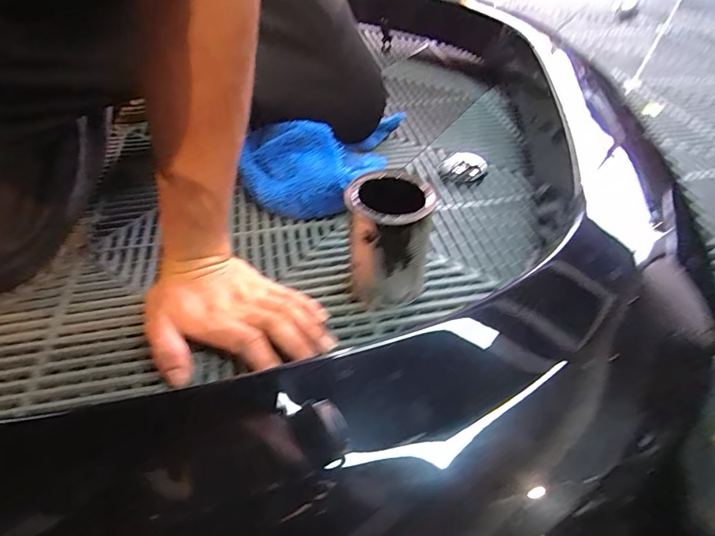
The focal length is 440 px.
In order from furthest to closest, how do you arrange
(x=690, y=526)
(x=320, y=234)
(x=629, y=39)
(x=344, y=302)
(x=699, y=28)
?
1. (x=699, y=28)
2. (x=629, y=39)
3. (x=320, y=234)
4. (x=344, y=302)
5. (x=690, y=526)

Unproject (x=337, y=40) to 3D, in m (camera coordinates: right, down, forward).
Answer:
(-0.023, -0.264, 0.514)

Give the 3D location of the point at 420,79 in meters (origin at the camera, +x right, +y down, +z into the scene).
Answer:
(0.114, -0.337, 0.793)

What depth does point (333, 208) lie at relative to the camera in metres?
0.497

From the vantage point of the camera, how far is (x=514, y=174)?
56.3cm

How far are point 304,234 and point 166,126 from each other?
0.194 metres

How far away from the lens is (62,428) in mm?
372

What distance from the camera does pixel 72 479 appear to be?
356 millimetres

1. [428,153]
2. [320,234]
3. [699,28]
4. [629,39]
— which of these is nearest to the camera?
[320,234]

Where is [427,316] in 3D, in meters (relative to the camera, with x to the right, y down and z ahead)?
(0.064, 0.045, 0.404)

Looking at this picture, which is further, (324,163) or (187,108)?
(324,163)

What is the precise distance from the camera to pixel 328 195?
1.561 ft

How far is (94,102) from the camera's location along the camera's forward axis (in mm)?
356

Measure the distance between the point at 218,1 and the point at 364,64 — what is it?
29.1 centimetres

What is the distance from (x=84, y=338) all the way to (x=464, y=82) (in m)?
0.697

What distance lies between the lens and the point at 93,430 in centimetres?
37.7

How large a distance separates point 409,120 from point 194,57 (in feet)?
1.435

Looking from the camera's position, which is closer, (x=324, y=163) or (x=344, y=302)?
(x=344, y=302)

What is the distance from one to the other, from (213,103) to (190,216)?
97 millimetres

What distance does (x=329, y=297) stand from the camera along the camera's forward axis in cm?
42.1

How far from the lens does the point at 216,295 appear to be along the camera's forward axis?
37.8 cm

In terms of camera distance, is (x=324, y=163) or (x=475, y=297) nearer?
(x=475, y=297)

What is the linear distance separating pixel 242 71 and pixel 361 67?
0.255 metres
